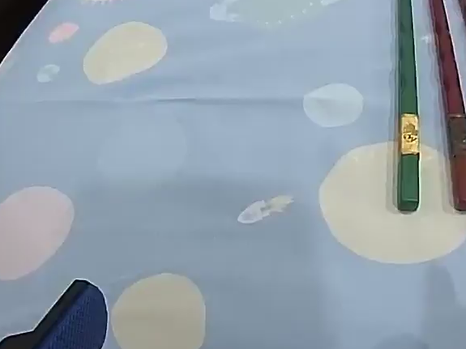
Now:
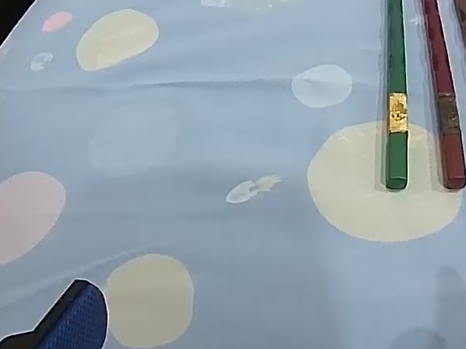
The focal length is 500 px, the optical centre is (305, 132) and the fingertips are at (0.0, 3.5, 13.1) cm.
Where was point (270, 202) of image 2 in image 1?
[281, 222]
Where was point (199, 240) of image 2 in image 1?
[209, 257]
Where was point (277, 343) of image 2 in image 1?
out of view
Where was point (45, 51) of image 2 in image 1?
[52, 63]
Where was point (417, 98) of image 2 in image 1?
[428, 118]
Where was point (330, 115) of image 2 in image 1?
[341, 134]
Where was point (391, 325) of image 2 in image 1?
[402, 346]
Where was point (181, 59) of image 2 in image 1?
[191, 74]
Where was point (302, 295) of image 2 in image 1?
[314, 316]
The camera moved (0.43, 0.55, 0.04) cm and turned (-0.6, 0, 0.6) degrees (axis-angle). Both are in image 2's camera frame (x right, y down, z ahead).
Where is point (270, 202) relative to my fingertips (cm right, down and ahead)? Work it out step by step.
Match in image 1: (281, 222)
Lens distortion: small
Without the rotation = (281, 222) rotated by (0.6, 0, -0.6) degrees = (282, 217)
Parallax in y = 217 - 202 = 15 px
Pixels from centre = 217 - 132 = 85 px
Depth = (focal length * move down - pixels from centre * move ahead) / parallax = (500 * 0.55 - 85 * 0.04) / 15 = (275 - 3.4) / 15 = 271.6 / 15 = 18.1 cm
Right of the camera = (x - centre x) * depth / focal length = (270 - 305) * 18.1 / 500 = -1.3 cm
Down from the camera = (y - centre y) * depth / focal length = (202 - 132) * 18.1 / 500 = 2.5 cm
From the fingertips = (right, down, depth) - fingertips = (-1.3, 2.5, 18.1) - (0.0, 3.5, 13.1) = (-1.3, -1.0, 5.0) cm
Between the fingers? no
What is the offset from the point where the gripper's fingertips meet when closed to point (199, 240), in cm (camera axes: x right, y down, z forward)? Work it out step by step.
Match in image 1: (209, 257)
Lens distortion: too large to triangulate
Estimated depth: about 16.7 cm
Right of the camera: about -3.7 cm
Down from the camera: about 3.7 cm
From the fingertips = (right, down, depth) - fingertips = (-3.7, 3.7, 16.7) - (0.0, 3.5, 13.1) = (-3.7, 0.2, 3.6) cm
Between the fingers? no
